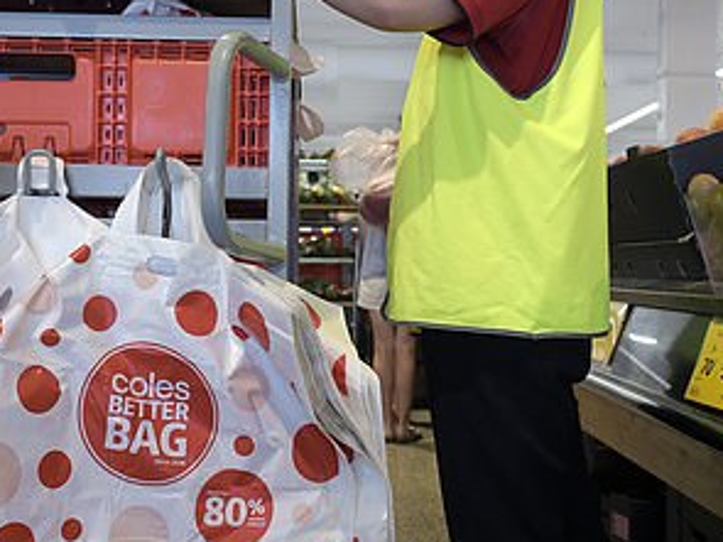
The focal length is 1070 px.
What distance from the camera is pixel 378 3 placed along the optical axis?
1.34 m

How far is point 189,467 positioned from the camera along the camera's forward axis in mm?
1118

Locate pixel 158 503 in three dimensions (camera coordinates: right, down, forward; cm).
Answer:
(-21, 24, 112)

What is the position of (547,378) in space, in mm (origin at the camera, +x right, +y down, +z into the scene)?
(259, 150, 1474)

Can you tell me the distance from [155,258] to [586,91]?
682 mm

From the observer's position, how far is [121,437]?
1114 millimetres

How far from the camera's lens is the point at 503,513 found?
4.85ft

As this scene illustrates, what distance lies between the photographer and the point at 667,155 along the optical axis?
2.00 m

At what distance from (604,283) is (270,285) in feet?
1.80

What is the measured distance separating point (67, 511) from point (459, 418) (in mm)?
587

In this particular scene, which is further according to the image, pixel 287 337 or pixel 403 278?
pixel 403 278

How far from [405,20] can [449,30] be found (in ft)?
0.28

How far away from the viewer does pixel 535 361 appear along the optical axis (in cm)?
146

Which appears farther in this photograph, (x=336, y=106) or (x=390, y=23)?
(x=336, y=106)

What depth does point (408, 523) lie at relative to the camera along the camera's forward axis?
3.68m

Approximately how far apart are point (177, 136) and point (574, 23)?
58 cm

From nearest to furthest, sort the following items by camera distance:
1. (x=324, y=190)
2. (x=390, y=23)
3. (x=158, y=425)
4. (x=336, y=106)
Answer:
(x=158, y=425)
(x=390, y=23)
(x=324, y=190)
(x=336, y=106)

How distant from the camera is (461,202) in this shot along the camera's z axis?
1482 millimetres

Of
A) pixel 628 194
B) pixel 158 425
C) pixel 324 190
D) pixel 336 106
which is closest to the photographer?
pixel 158 425

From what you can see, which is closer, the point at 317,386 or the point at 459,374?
the point at 317,386

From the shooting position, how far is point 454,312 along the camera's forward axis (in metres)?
1.47

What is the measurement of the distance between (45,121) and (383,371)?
15.4ft

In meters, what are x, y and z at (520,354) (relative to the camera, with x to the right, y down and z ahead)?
(0.22, 0.11, 1.46)
